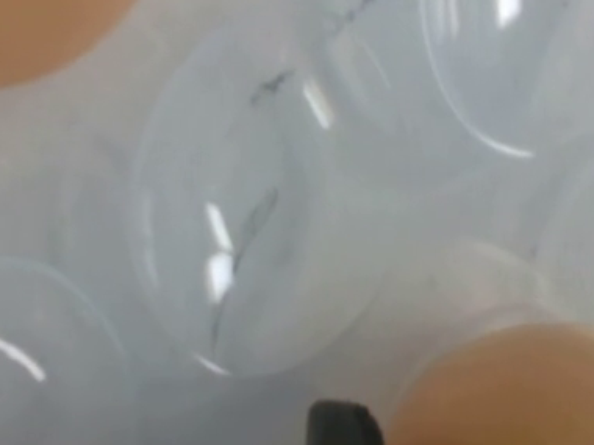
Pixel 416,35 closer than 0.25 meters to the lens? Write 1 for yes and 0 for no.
1

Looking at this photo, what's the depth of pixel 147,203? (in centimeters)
12 centimeters

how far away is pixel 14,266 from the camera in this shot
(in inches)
5 inches

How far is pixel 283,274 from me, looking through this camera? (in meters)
0.13 meters

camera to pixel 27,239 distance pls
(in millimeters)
121 millimeters

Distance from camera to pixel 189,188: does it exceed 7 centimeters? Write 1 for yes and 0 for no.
1

